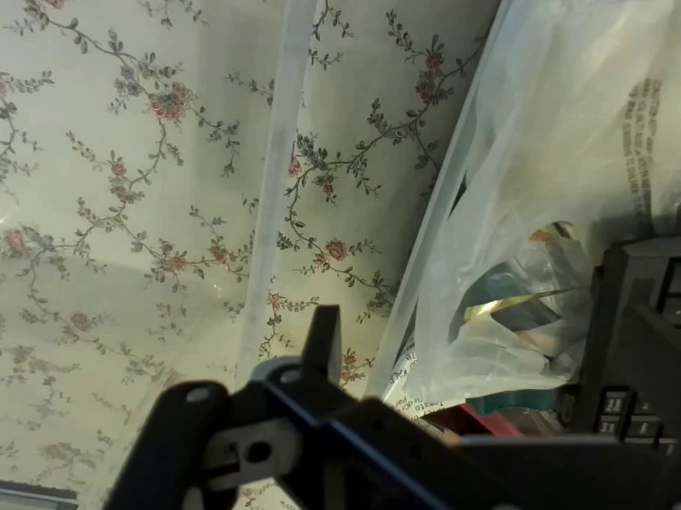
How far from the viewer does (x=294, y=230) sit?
22.19 inches

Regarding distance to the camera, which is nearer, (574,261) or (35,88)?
(574,261)

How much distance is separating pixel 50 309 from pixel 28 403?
178mm

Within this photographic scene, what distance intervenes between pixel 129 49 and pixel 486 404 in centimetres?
42.8

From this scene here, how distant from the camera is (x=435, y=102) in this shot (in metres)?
0.469

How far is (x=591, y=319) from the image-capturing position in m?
0.269

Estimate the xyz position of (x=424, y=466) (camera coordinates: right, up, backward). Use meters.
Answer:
(0.013, -0.033, -0.080)

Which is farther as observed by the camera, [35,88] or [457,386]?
[35,88]

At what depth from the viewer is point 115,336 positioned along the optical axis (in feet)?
2.220

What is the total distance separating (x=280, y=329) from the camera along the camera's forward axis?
641 mm

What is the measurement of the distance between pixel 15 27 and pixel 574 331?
0.523m

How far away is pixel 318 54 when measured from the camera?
46.1 centimetres

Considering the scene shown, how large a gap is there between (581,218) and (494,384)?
0.323 ft

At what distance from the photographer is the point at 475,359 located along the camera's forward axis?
0.267 meters

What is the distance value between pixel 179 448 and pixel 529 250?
222mm

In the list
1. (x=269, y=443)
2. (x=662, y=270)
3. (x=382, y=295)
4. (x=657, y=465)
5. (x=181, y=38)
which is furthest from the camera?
(x=382, y=295)

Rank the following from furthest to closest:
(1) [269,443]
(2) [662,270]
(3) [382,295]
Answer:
1. (3) [382,295]
2. (2) [662,270]
3. (1) [269,443]

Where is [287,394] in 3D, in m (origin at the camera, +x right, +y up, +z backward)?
(-0.011, -0.029, -0.110)

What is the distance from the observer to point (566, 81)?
7.82 inches

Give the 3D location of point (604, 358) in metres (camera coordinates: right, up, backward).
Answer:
(0.137, -0.054, -0.258)

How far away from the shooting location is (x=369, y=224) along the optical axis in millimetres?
546

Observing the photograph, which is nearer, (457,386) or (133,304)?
(457,386)

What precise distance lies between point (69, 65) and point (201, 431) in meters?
0.502
